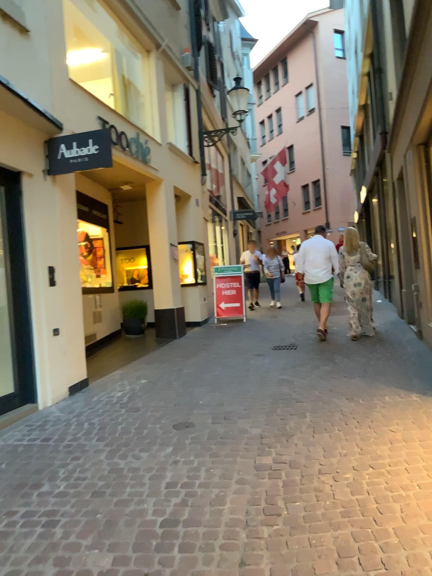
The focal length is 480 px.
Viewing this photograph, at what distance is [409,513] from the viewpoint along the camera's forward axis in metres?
2.35

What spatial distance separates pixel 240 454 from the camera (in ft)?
10.8

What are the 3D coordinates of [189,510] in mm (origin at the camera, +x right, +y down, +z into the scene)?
(-141, 1239, 2604)

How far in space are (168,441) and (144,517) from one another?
1.04 meters

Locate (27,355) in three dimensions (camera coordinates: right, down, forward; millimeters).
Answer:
(-1787, 701, 4574)

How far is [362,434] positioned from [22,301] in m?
3.25

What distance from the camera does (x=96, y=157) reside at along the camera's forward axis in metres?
4.84

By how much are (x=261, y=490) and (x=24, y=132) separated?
3889 mm

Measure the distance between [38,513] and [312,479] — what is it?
1.56 metres

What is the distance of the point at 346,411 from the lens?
12.7ft

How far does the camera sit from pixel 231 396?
4.59 meters

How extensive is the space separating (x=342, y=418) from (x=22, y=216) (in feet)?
11.3

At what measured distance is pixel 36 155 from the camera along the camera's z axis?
4.91m

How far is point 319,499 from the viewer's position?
102 inches

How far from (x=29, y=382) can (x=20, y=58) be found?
3.02 metres

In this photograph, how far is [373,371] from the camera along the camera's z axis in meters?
4.93

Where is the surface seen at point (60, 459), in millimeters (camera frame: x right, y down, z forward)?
(-1079, 1240, 3365)

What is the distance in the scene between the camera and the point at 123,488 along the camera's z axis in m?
2.89
